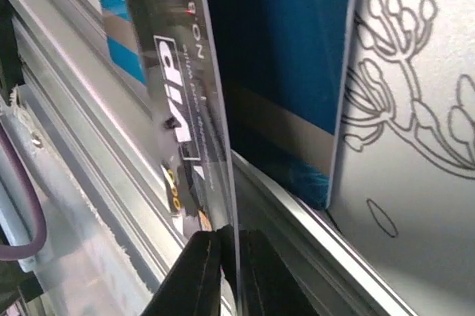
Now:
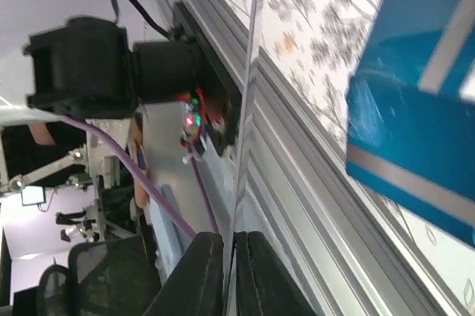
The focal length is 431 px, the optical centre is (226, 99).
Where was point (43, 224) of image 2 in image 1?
out of view
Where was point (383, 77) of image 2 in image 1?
out of view
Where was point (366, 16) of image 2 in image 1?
out of view
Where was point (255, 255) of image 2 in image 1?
on the gripper
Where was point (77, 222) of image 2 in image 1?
out of view
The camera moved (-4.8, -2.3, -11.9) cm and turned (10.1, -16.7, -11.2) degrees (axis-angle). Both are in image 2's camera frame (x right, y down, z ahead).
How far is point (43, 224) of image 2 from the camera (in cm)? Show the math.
Same point in image 1: out of view, so can't triangulate
Depth by eye: about 377.8 cm
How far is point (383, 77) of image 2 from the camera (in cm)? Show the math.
Same point in image 1: out of view, so can't triangulate
Depth by eye: about 19.2 cm
